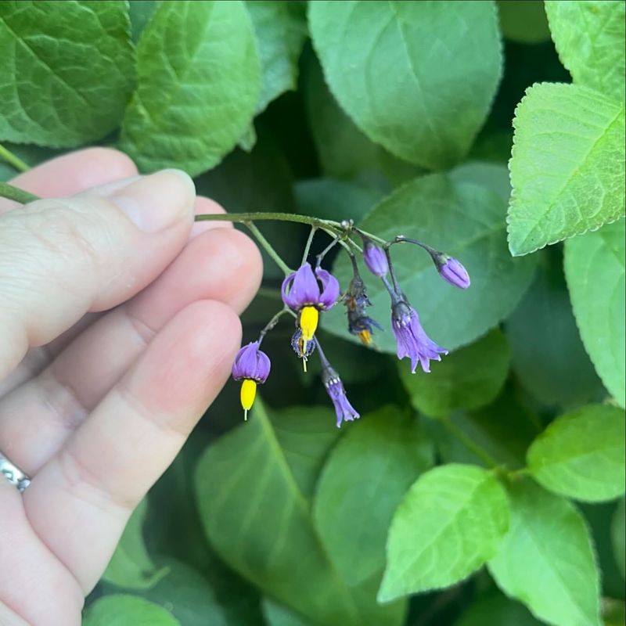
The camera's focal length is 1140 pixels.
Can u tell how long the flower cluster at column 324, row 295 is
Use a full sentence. Along its longest axis, the flower cluster at column 324, row 295 measures 1.9 in.
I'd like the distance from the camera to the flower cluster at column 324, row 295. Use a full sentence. The distance from the camera to the flower cluster at column 324, row 295 is 8.5 in.
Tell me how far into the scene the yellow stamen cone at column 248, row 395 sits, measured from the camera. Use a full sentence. As far as I can tell, the yellow stamen cone at column 248, row 395 is 8.8 in from the camera.
